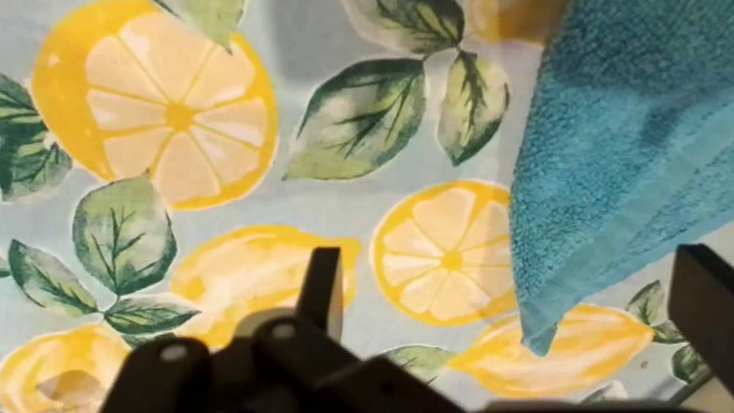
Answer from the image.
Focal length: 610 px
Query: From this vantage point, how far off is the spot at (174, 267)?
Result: Roughly 245 mm.
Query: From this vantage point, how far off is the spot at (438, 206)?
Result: Roughly 226 mm.
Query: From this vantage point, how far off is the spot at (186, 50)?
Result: Roughly 185 mm.
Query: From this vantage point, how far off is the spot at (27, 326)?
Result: Roughly 263 mm.
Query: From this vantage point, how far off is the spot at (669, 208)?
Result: Roughly 219 mm.
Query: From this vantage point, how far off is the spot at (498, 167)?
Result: Roughly 215 mm.
